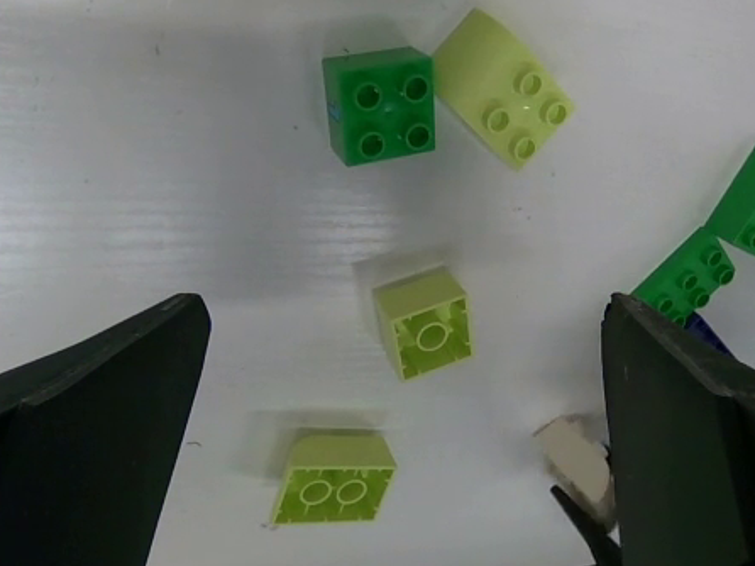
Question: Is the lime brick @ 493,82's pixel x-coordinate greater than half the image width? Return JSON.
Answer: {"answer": "yes"}

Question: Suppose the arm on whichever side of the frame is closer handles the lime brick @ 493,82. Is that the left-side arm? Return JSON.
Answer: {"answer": "no"}

